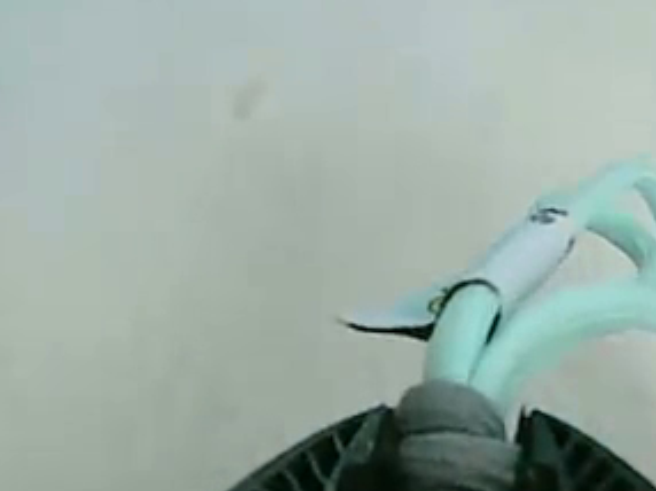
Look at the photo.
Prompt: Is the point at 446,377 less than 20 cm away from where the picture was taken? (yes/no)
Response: yes

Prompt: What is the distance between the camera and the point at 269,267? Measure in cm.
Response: about 41.0 cm

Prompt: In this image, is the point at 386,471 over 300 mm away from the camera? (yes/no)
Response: no

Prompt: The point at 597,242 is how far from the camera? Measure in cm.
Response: about 36.8 cm

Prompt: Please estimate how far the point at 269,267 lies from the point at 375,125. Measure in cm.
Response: about 7.1 cm

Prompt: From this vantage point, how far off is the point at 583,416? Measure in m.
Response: about 0.345 m

